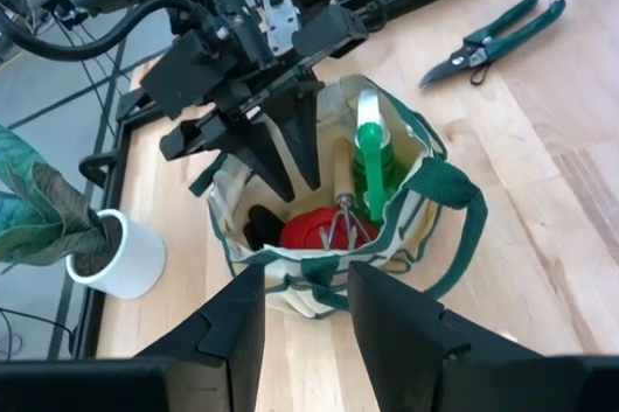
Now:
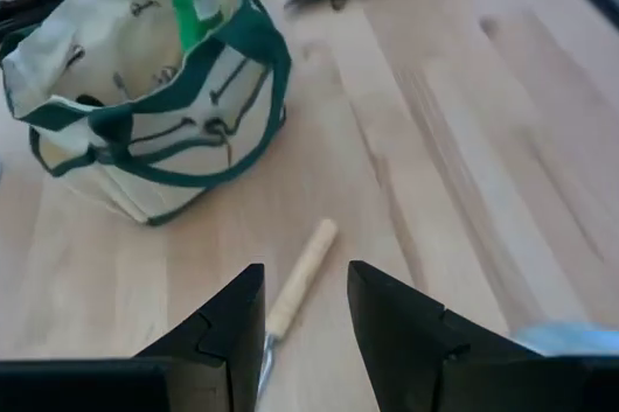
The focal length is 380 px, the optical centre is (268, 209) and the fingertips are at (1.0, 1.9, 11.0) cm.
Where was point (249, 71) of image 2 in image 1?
[426, 205]
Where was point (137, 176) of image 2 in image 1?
[327, 305]
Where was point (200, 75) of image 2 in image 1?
[394, 221]
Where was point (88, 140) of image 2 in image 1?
[285, 271]
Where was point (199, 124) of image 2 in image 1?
[388, 257]
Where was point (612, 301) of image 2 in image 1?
out of view
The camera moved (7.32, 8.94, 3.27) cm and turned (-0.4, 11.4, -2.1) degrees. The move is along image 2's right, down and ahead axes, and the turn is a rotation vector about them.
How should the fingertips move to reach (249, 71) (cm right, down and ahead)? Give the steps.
Match in image 1: (426, 205)
Lens distortion: small
Without the rotation = (426, 205) rotated by (0.4, -11.4, 2.1) degrees = (343, 207)
Disparity in y = 207 - 71 = 136 px
Pixels from centre = 207 - 209 = -2 px
Depth = (focal length * move down - pixels from centre * move ahead) / disparity = (380 * 8.94 - (-2) * 3.27) / 136 = (3397.2 - (-6.54)) / 136 = 3403.74 / 136 = 25.0 cm
Right of the camera = (x - centre x) * depth / focal length = (249 - 268) * 25.0 / 380 = -1.2 cm
Down from the camera = (y - centre y) * depth / focal length = (71 - 209) * 25.0 / 380 = -9.1 cm
Offset = (right, down, depth) - fingertips = (-1.2, -9.1, 25.0) - (1.0, 1.9, 11.0) = (-2.2, -11.0, 14.0) cm
Would closing now pinch that exact spot? no
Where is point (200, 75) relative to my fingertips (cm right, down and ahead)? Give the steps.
Match in image 1: (394, 221)
Lens distortion: small
Without the rotation = (394, 221) rotated by (0.4, -11.4, 2.1) degrees = (314, 221)
Disparity in y = 221 - 75 = 146 px
Pixels from centre = 221 - 209 = 12 px
Depth = (focal length * move down - pixels from centre * move ahead) / disparity = (380 * 8.94 - 12 * 3.27) / 146 = (3397.2 - 39.24) / 146 = 3357.96 / 146 = 23.0 cm
Right of the camera = (x - centre x) * depth / focal length = (200 - 268) * 23.0 / 380 = -4.1 cm
Down from the camera = (y - centre y) * depth / focal length = (75 - 209) * 23.0 / 380 = -8.1 cm
Offset = (right, down, depth) - fingertips = (-4.1, -8.1, 23.0) - (1.0, 1.9, 11.0) = (-5.1, -10.0, 12.0) cm
Would closing now pinch that exact spot? no
